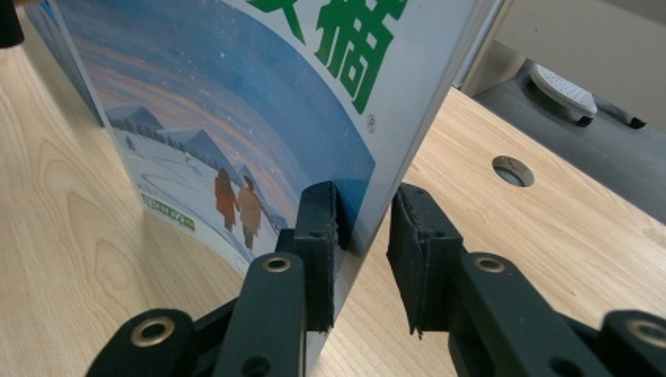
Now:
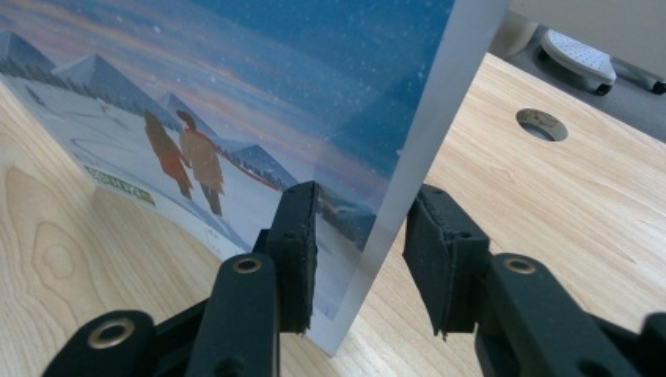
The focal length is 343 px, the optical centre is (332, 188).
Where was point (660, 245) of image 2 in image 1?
[597, 282]
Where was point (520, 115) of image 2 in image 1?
[496, 161]
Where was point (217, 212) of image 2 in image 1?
[249, 247]
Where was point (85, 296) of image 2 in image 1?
[139, 304]
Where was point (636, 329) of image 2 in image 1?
hidden
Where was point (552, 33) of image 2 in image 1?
[538, 66]
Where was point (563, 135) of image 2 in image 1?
[530, 181]
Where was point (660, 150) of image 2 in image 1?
[609, 198]
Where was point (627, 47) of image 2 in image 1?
[605, 87]
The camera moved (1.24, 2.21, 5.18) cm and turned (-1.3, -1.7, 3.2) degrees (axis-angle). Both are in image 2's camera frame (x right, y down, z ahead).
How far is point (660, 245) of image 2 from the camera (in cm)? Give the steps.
Same point in image 1: (597, 282)
Lens distortion: small
Corrected for the turn = (597, 282) rotated by (1.3, 1.7, -3.2) degrees = (617, 260)
Parallax in x = 617 − 660 = -43 px
Pixels from centre = 617 − 332 = 285 px
Depth = (focal length × move right − pixels from centre × move ahead) / parallax = (343 × 1.24 − 285 × 5.18) / (-43) = (425.32 − 1476.3) / (-43) = -1050.98 / (-43) = 24.4 cm
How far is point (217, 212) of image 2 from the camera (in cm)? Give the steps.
Same point in image 1: (249, 247)
Lens distortion: small
Corrected for the turn = (249, 247) rotated by (1.3, 1.7, -3.2) degrees = (263, 243)
Parallax in x = 263 − 217 = 46 px
Pixels from centre = 263 − 332 = -69 px
Depth = (focal length × move right − pixels from centre × move ahead) / parallax = (343 × 1.24 − (-69) × 5.18) / 46 = (425.32 − (-357.42)) / 46 = 782.74 / 46 = 17.0 cm
